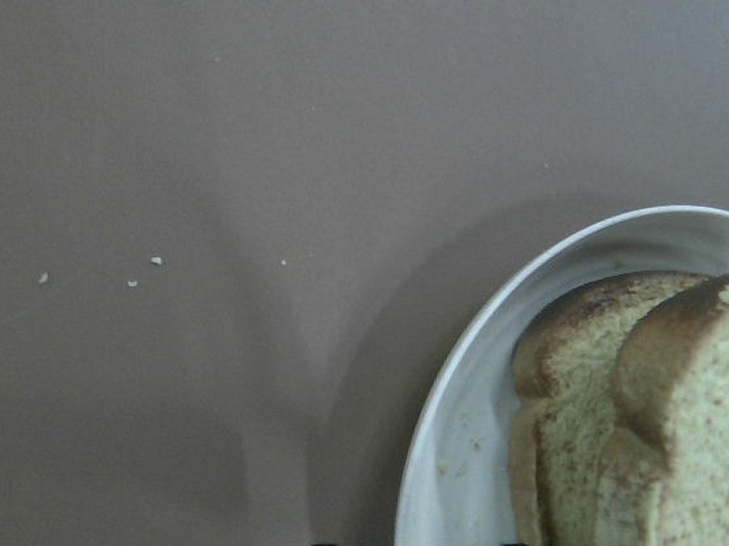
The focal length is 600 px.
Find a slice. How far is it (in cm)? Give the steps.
Position in the image: (565, 350)
Opposite edges: (518, 530), (625, 274)
Size in the image = sqrt((625 - 518)**2 + (530 - 274)**2) = 277 px
Actual size ~ 8.7 cm
Distance from the camera = focal length * actual size / size in the image = 600 * 8.7 / 277 = 18.8 cm
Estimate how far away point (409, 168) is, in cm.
19.1
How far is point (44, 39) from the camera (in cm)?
16.0
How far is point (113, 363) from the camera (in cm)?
16.2
